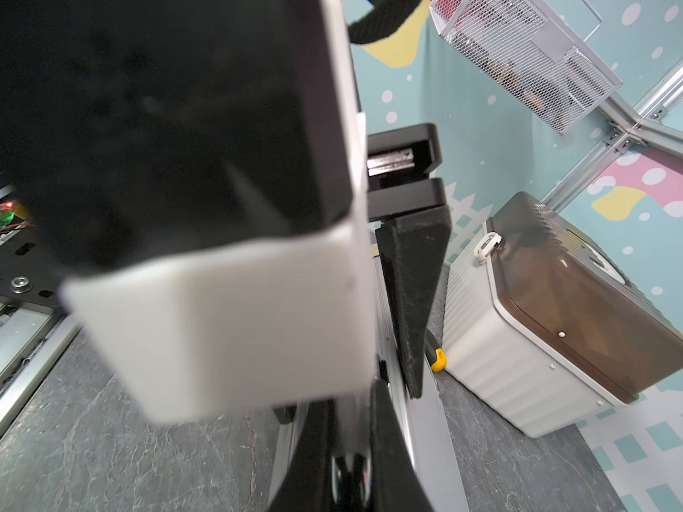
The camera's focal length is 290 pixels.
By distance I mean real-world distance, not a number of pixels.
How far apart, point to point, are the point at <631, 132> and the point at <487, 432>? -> 62.1 centimetres.
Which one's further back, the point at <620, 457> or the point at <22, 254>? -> The point at <620, 457>.
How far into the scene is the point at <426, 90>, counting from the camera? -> 53.1 centimetres.
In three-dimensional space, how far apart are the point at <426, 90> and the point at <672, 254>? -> 50.6 centimetres.
